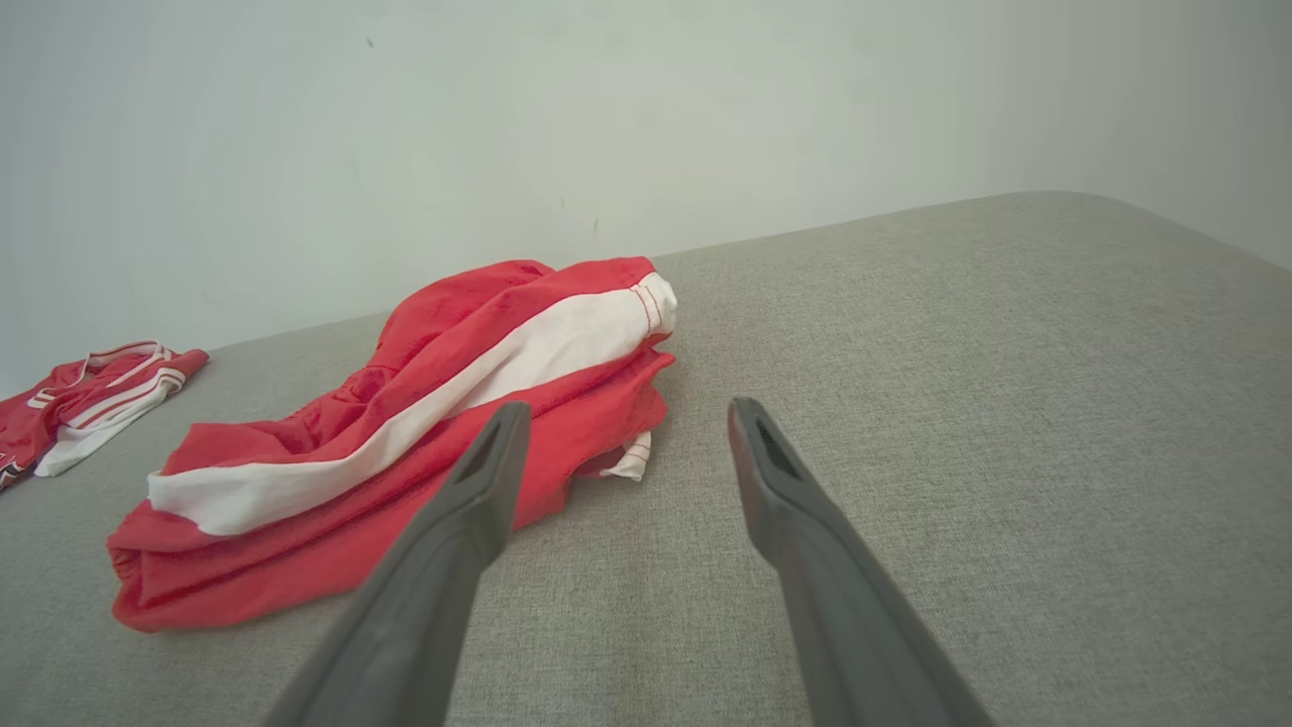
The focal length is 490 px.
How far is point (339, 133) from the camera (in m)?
0.579
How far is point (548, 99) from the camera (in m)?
0.548
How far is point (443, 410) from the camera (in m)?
0.227
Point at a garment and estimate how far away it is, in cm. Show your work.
Location: (262, 528)
Endpoints: (109, 538), (665, 336)
Size in pixels = sqrt((665 - 109)^2 + (538 - 336)^2) = 592 px
Real size: about 28.4 cm
Distance = focal length * real size / size in pixels = 490 * 28.4 / 592 = 23.5 cm
